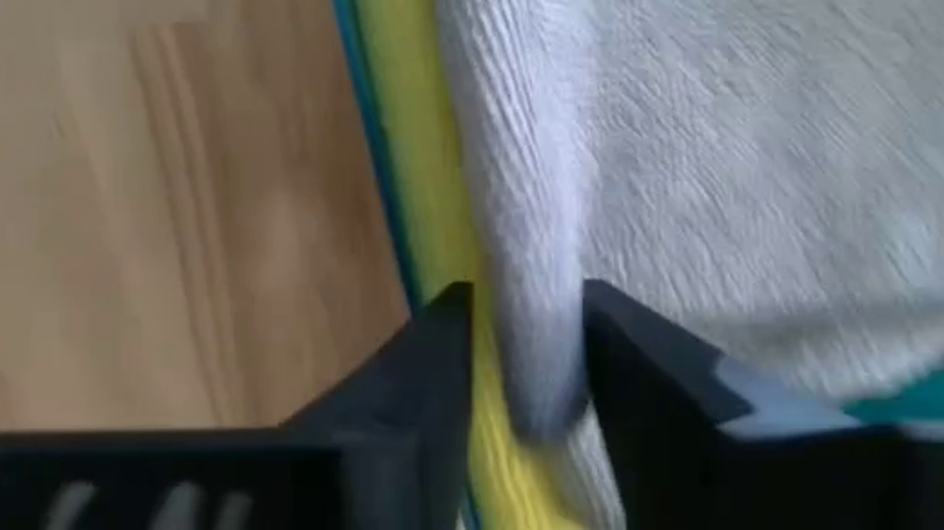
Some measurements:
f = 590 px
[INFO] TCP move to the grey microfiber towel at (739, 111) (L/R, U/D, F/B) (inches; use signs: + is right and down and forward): (2.7, -0.8, 3.0)
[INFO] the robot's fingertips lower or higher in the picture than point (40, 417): higher
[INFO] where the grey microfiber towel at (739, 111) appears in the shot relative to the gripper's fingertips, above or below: above
